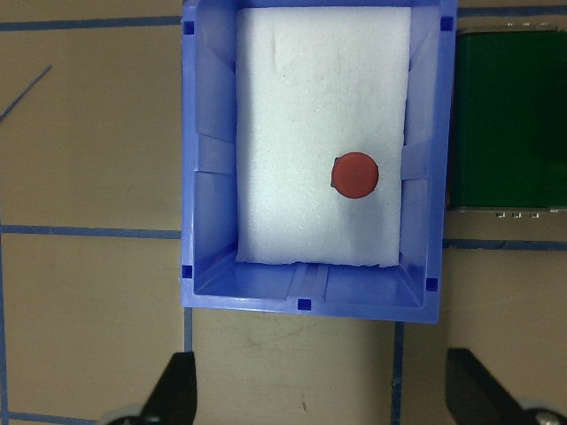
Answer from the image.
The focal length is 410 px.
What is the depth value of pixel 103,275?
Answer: Close to 484mm.
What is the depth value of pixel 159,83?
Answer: Close to 458mm.
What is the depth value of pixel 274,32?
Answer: Close to 411mm.
